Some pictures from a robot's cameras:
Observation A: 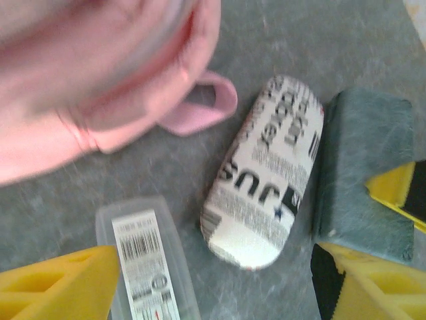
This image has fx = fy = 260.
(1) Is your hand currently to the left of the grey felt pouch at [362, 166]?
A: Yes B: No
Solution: A
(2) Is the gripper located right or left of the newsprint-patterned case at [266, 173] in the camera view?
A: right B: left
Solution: B
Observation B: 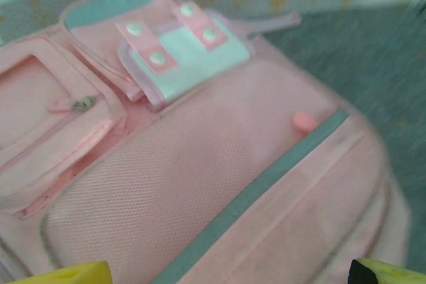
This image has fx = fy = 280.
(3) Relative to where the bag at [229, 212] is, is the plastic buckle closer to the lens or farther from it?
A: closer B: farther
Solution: B
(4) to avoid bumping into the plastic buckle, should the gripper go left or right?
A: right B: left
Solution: A
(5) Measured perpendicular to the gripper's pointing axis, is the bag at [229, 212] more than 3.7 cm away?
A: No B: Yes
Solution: A
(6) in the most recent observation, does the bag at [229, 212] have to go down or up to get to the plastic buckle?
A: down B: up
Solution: B
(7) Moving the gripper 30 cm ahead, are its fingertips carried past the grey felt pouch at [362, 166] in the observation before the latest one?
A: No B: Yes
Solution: B
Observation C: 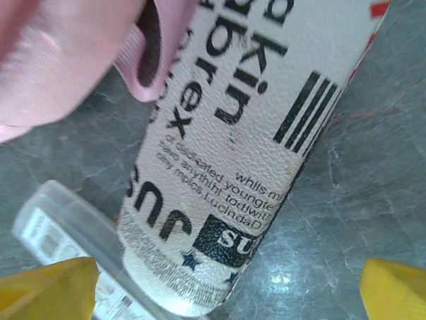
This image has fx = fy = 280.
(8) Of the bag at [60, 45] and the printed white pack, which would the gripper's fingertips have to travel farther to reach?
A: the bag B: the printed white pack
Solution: A
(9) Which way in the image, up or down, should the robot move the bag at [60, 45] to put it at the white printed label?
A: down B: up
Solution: A
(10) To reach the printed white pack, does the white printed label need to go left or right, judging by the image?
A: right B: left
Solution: A
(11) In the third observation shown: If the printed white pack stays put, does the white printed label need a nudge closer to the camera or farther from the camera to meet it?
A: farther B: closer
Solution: B
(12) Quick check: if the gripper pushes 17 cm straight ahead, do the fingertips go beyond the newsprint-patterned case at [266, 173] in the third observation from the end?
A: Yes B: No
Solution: A
